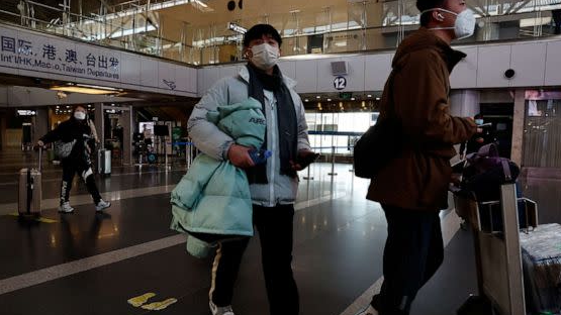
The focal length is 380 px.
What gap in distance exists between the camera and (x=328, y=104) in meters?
17.6

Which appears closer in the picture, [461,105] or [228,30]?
[461,105]

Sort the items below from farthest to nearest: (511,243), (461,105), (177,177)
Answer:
(461,105) → (177,177) → (511,243)

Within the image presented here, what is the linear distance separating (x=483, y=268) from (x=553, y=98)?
12.7 metres

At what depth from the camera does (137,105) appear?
851 inches

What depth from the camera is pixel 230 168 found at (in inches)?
74.6

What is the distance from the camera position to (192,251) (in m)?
2.07

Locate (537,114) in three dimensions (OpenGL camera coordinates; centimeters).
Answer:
(836, 140, -1269)

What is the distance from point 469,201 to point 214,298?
156 centimetres

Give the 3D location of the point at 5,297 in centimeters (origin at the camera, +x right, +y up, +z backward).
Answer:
(-199, -102, -276)

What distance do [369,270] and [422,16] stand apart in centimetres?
234

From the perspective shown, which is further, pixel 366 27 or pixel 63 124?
pixel 366 27

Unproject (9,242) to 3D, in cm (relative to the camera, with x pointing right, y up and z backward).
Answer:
(-294, -93, -413)

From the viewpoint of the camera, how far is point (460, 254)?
4033 millimetres

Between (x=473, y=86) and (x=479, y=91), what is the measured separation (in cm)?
72

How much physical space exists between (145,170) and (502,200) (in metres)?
12.4

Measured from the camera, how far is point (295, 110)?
2.20 meters

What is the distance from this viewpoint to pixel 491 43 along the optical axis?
1203cm

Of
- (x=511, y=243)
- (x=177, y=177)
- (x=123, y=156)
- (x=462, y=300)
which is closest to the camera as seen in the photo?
(x=511, y=243)

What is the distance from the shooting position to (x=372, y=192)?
1.82 m

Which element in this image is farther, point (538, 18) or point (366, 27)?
point (366, 27)

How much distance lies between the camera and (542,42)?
449 inches

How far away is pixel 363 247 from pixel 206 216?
2.72 metres
